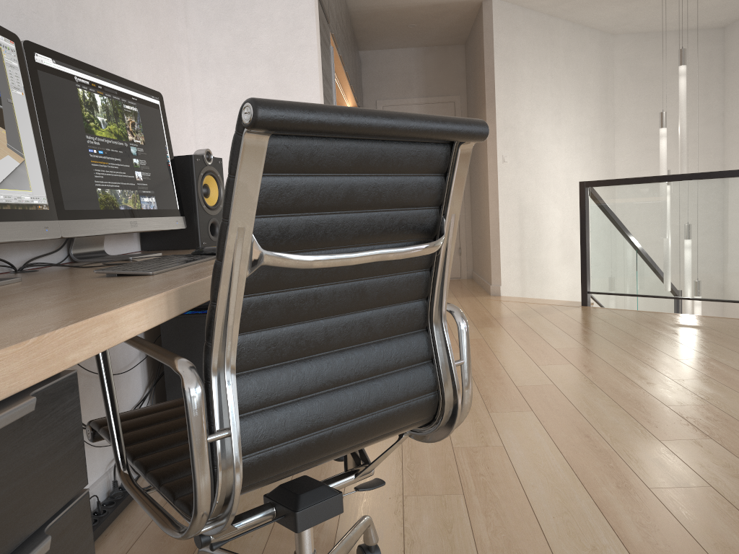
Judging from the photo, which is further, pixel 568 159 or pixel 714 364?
pixel 568 159

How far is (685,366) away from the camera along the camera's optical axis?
3186 mm

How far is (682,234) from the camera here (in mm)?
4576

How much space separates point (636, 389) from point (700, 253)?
6.94 feet

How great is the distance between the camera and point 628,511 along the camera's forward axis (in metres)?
1.74

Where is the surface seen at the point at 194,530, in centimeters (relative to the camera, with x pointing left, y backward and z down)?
(24, -87, 34)

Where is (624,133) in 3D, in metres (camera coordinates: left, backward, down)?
(-2.93, -7.35, -1.64)

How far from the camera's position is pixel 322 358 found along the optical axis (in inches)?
40.2

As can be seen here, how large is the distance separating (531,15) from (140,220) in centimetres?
535

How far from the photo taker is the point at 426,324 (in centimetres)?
118

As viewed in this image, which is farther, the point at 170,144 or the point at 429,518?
the point at 170,144

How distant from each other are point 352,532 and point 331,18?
126 inches

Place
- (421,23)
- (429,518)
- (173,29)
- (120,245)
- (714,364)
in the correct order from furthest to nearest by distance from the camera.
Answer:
(421,23), (714,364), (173,29), (120,245), (429,518)

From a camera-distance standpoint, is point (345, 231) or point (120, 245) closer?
point (345, 231)

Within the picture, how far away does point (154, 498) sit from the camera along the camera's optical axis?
198 centimetres

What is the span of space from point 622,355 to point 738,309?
15.1 ft

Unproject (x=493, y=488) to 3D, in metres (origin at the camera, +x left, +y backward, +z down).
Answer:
(-0.37, -1.93, 0.64)

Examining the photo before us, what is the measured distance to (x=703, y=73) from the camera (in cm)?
724

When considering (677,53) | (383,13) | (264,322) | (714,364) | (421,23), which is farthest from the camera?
(677,53)

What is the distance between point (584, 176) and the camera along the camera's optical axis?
6.93 m

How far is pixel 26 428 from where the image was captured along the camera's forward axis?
0.56 meters

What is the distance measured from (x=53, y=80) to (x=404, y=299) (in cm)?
107

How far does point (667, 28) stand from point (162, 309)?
7.69m
